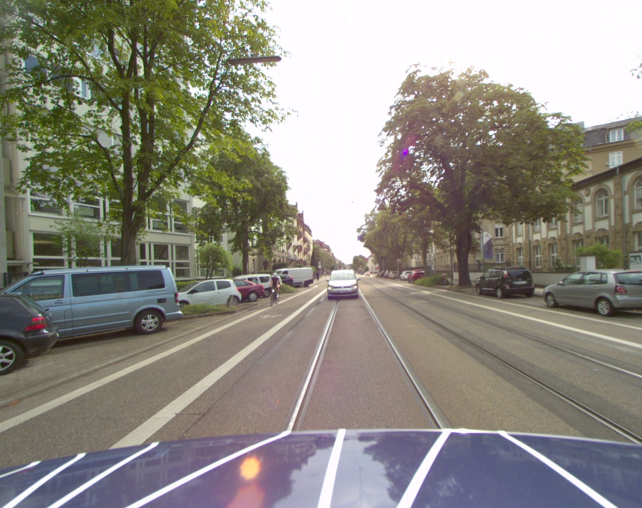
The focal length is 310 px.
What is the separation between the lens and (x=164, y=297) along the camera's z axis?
9339mm

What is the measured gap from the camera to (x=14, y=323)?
5932mm

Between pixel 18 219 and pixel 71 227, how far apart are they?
2120 mm

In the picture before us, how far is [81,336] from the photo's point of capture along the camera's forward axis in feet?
26.6

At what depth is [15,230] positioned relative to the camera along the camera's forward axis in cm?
1761

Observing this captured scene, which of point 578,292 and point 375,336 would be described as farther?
point 578,292

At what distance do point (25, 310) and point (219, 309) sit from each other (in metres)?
7.13

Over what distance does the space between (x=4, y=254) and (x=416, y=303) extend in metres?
17.6

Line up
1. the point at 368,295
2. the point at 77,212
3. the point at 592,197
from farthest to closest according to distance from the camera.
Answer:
the point at 592,197, the point at 368,295, the point at 77,212

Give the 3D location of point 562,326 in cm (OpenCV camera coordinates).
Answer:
(673, 201, 808)

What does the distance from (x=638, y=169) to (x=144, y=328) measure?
92.5 feet

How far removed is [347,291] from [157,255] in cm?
1984

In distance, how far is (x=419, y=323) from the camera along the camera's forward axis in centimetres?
933

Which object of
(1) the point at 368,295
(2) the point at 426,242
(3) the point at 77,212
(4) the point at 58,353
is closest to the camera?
(4) the point at 58,353

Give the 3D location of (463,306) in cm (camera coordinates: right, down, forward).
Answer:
(624, 230, 1298)

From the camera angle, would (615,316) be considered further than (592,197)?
No

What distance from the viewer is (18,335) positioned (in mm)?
5848

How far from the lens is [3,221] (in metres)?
13.7

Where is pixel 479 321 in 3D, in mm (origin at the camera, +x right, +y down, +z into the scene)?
(4989, 2103, 9245)

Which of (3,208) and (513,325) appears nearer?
(513,325)

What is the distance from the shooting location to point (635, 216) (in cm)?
1911

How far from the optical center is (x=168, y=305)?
9413 millimetres

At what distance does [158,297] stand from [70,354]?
7.62 feet
